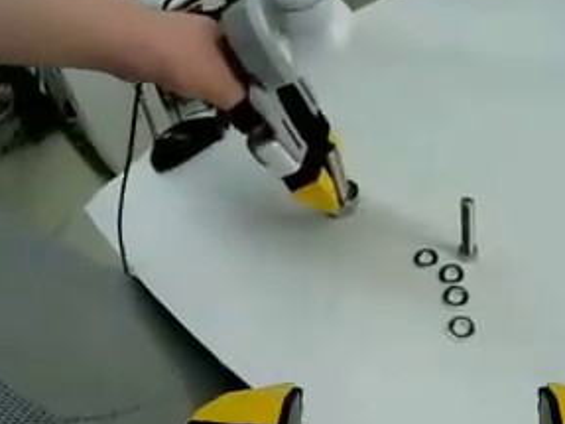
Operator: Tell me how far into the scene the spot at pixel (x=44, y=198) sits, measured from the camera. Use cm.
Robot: about 236.3 centimeters
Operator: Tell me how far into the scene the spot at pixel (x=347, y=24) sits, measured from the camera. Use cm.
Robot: about 24.5 centimeters
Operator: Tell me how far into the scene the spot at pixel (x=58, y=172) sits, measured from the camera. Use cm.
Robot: about 255.6 centimeters
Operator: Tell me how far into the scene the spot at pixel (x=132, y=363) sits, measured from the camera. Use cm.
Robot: about 34.3 centimeters
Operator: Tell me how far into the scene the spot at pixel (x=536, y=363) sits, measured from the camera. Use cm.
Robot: about 21.8 centimeters
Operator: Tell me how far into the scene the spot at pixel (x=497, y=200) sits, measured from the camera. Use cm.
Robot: about 32.5 centimeters
